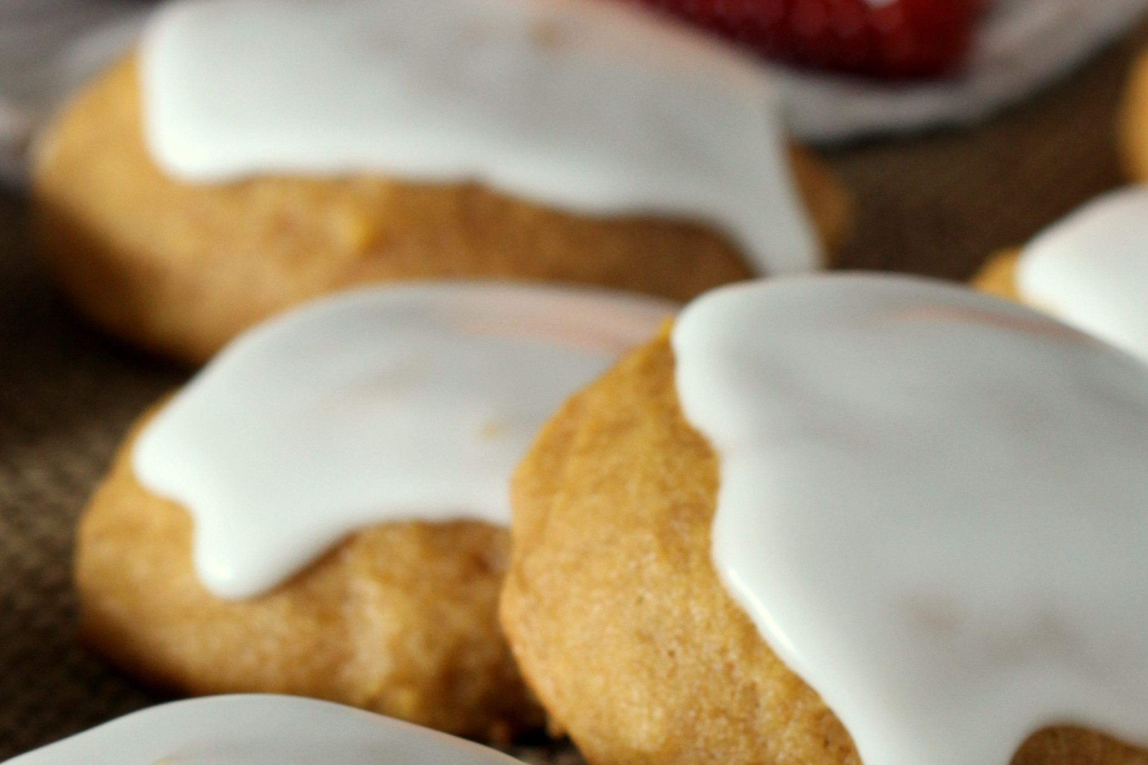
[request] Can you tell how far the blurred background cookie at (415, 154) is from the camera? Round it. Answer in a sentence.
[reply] The blurred background cookie at (415, 154) sits about 34 centimeters away.
